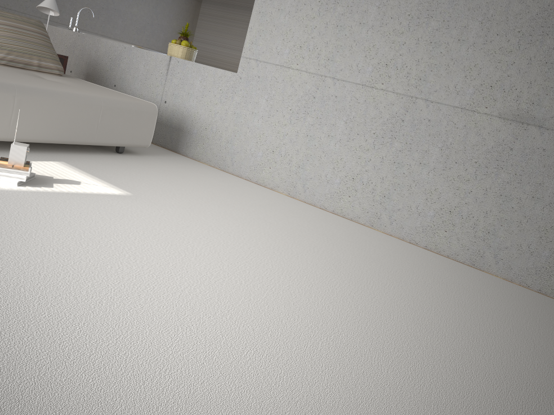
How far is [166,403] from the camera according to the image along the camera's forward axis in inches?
58.8

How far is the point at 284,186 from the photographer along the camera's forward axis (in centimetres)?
484

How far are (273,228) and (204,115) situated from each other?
7.12ft

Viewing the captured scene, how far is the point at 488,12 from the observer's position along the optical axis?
12.4ft

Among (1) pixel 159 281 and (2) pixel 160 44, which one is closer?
(1) pixel 159 281

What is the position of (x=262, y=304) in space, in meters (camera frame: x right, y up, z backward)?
(-0.07, -0.44, -2.31)

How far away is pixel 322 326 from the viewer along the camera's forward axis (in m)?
2.26

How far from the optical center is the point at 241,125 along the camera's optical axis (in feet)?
16.5

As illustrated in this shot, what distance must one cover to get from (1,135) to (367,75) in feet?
9.72

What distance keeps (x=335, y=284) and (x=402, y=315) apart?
39cm

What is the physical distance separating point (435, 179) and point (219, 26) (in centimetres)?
734

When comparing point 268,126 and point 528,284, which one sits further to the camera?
point 268,126

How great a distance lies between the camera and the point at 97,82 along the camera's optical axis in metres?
6.07

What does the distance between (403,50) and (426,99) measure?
468 mm

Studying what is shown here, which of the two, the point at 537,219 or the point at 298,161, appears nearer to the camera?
the point at 537,219

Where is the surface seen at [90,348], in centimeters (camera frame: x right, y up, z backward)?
(-60, -46, -165)

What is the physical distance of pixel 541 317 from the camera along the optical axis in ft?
10.5

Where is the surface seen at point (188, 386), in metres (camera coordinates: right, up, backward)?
(-0.28, -0.56, -1.60)

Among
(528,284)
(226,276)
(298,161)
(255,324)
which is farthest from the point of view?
(298,161)

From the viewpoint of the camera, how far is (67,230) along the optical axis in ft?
8.34

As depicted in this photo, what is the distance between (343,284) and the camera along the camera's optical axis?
2851 mm

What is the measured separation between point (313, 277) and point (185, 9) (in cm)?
862

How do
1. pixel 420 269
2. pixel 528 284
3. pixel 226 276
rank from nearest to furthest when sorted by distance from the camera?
pixel 226 276, pixel 420 269, pixel 528 284
